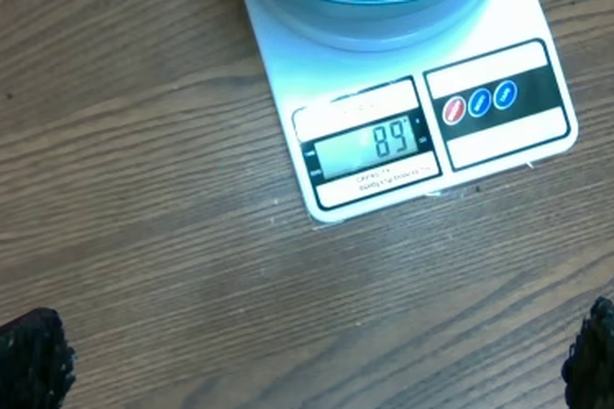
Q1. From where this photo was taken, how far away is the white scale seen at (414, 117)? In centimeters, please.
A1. 28.2 cm, roughly.

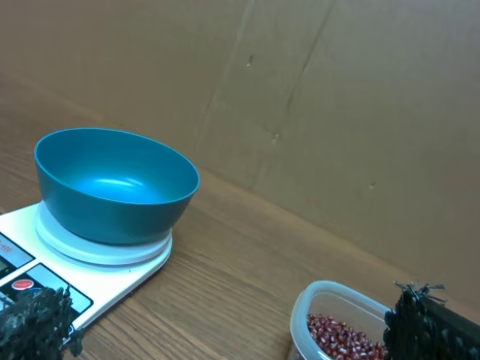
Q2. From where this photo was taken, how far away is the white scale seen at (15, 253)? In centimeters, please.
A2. 30.0 cm, roughly.

